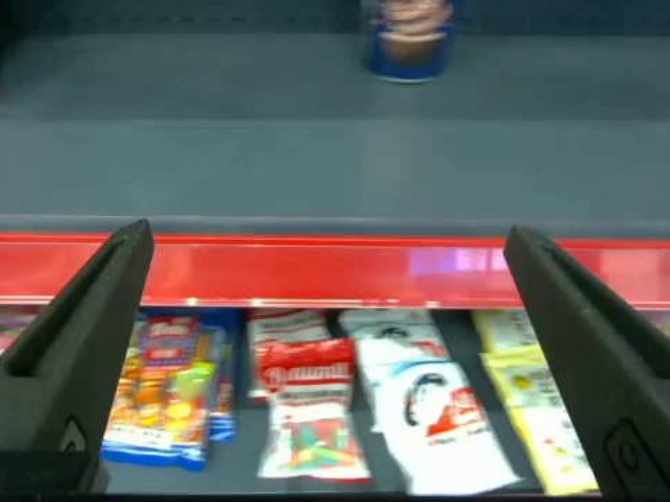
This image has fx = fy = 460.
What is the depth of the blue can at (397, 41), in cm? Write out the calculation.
True size ≈ 5.7 cm
Endpoints: (367, 41), (451, 41)
Size in the image = 451 - 367 = 84 px
Distance = focal length · true size / size in the image = 460 · 5.7 / 84 = 31.2 cm
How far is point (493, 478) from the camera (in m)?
0.460
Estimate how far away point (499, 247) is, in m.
0.215
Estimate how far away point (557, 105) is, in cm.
30.4
